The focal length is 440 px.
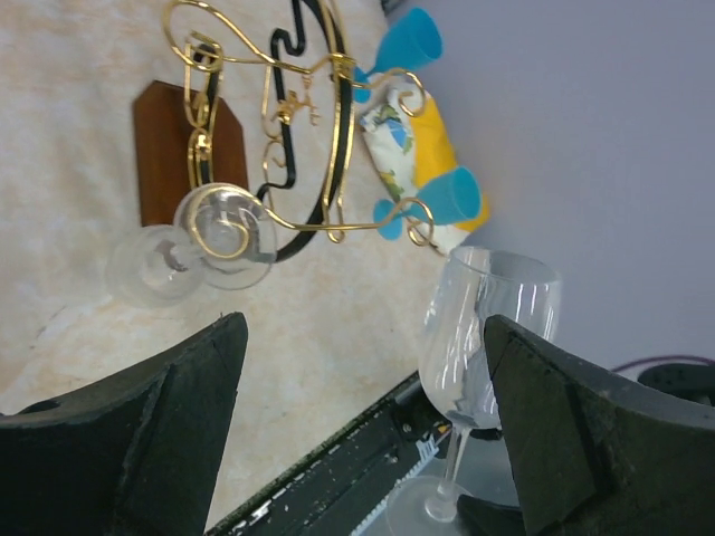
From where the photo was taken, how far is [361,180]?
0.76 m

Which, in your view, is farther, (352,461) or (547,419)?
(352,461)

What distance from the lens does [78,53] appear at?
1.564 ft

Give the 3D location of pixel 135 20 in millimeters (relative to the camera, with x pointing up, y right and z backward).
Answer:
(304, -278, -528)

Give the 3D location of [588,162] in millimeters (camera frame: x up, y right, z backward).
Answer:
(191, 405, -779)

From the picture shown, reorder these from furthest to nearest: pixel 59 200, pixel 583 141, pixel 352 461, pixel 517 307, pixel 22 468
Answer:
pixel 583 141 → pixel 352 461 → pixel 59 200 → pixel 517 307 → pixel 22 468

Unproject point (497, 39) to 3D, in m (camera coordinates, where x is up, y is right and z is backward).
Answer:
(0.434, 0.255, -0.819)

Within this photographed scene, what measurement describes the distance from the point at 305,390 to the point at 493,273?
43.8 centimetres

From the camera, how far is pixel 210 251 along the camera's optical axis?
0.881 feet

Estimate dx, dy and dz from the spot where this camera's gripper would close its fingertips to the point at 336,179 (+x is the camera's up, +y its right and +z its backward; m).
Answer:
(0.090, -0.022, -0.196)

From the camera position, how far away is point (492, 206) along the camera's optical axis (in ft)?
3.04

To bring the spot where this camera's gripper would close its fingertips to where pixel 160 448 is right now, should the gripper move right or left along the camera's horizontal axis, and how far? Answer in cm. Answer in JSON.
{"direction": "left", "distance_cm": 4.2}

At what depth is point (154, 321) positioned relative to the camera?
48.2 cm

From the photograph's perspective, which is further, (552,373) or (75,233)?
(75,233)

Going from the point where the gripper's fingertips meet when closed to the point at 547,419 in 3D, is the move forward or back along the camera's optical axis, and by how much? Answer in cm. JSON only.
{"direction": "back", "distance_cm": 5.2}

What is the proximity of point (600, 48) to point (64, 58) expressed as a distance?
77.1 centimetres

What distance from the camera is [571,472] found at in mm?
86

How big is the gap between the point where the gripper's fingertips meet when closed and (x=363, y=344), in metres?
0.55

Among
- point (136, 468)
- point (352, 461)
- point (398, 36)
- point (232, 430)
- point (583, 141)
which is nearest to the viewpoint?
point (136, 468)

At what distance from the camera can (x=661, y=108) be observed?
68.6cm

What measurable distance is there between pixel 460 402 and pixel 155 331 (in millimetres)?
378

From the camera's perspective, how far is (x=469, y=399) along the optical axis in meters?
0.22

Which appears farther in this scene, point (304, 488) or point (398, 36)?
point (398, 36)

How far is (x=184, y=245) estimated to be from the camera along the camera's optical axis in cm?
27.1

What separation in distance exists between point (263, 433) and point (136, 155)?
1.203ft

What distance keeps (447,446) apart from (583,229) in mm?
474

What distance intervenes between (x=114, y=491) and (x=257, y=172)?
0.57 meters
